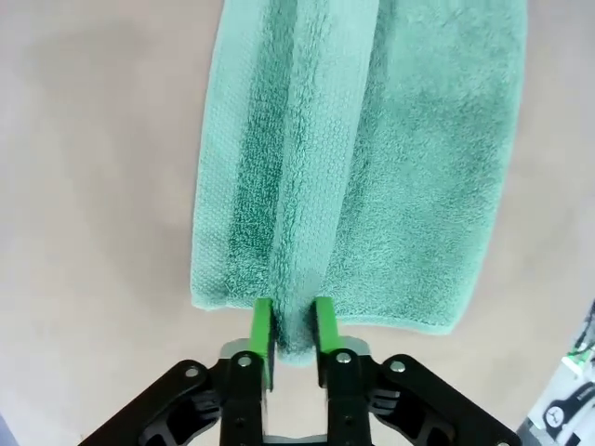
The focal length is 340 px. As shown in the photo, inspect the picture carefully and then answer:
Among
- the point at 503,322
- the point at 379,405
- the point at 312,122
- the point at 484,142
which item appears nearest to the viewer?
the point at 379,405

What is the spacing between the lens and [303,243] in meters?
0.147

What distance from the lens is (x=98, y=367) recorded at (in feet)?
0.607

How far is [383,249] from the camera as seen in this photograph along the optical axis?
180mm

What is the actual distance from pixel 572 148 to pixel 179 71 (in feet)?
0.890

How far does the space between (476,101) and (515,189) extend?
2.86 inches

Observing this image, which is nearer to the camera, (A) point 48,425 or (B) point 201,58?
(B) point 201,58

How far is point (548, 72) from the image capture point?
6.63 inches

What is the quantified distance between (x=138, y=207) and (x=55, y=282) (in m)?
0.075

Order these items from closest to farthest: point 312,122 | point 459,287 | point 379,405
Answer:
point 379,405
point 312,122
point 459,287

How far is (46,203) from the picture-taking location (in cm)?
14.7

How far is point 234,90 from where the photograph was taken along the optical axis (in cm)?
14.6

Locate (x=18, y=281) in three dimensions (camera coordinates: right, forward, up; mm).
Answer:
(-173, 156, -33)

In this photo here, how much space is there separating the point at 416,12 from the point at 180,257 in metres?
0.178

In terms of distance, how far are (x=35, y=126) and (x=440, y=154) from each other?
216 millimetres

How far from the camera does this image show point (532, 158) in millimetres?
187

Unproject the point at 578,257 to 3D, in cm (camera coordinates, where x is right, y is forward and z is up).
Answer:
(26.0, 23.2, -2.7)

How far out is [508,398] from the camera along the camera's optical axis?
0.928ft

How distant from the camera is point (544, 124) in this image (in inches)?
7.12

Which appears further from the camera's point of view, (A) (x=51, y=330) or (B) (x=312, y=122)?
(A) (x=51, y=330)

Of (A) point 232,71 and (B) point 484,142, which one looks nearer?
(A) point 232,71

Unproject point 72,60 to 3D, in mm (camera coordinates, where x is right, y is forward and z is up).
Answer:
(-111, 126, 83)

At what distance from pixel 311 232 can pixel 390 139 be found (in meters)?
0.063
